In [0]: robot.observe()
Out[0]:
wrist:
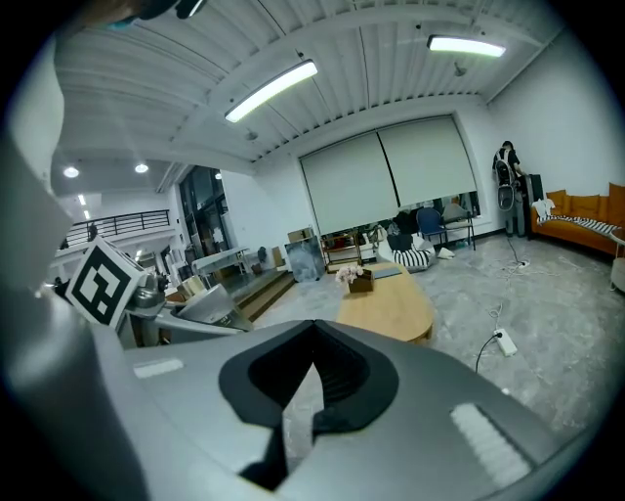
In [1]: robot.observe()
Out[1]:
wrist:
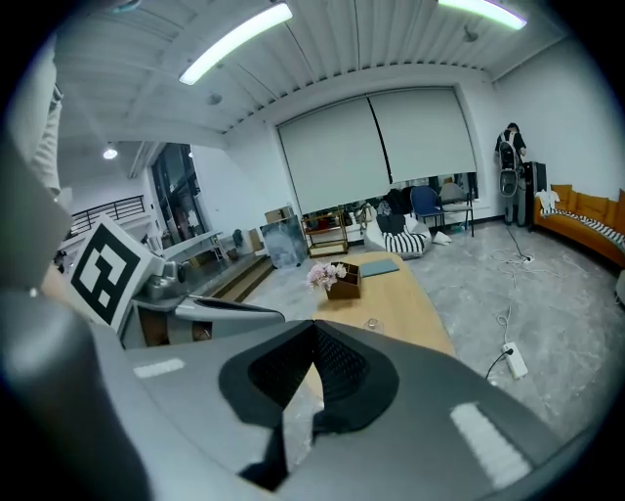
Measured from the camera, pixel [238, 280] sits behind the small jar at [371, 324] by 5.7 ft.
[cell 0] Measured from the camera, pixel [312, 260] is 8.5 ft away.
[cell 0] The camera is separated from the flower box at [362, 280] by 3.0 ft.
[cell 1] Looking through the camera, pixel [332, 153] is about 7.3 ft away.
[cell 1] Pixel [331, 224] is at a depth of 8.5 ft.
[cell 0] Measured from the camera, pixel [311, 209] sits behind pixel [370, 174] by 1.6 ft.
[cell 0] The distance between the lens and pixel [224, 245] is 14.7 ft.
